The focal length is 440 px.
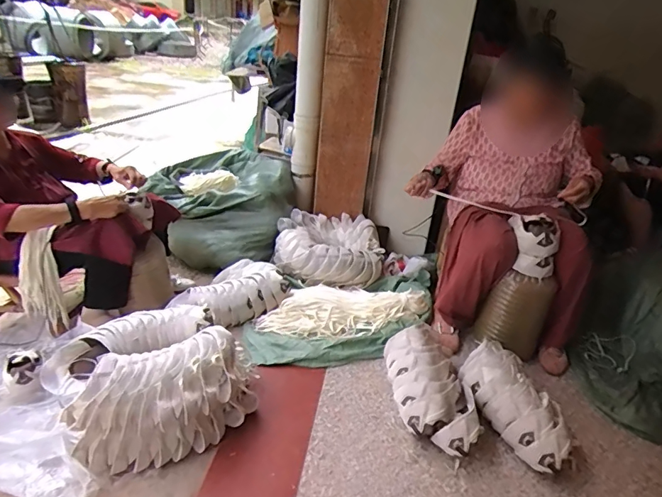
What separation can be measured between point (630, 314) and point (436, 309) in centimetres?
66.6

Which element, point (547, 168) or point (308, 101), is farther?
point (308, 101)

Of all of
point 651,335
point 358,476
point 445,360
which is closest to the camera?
point 358,476

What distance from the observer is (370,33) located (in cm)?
159.8

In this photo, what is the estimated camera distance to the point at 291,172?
199.4 cm

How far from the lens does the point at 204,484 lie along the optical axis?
1003 millimetres

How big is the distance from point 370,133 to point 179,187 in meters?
0.940

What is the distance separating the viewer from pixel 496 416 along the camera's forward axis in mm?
1135

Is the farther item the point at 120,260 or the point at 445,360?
the point at 120,260

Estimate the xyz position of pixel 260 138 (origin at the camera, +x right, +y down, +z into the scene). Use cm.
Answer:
(-41.1, -63.8, 255.2)

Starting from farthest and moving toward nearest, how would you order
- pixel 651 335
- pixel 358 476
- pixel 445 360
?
pixel 651 335, pixel 445 360, pixel 358 476

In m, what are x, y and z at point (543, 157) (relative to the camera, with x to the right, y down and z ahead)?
(0.719, -0.308, 1.492)

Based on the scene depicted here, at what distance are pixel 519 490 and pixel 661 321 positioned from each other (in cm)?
81.6

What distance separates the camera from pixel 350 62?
168.7cm

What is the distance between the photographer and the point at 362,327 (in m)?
1.511

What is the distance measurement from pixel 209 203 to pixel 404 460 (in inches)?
51.46

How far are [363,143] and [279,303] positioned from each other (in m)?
0.757

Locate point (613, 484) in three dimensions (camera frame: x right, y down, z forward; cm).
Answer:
(69.0, 57.7, 108.0)

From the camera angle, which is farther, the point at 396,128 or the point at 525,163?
the point at 396,128

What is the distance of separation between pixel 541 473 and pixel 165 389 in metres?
0.932

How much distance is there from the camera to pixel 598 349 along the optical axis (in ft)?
4.892

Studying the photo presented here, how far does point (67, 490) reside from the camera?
0.997 meters

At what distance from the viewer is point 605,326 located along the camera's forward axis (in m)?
1.563
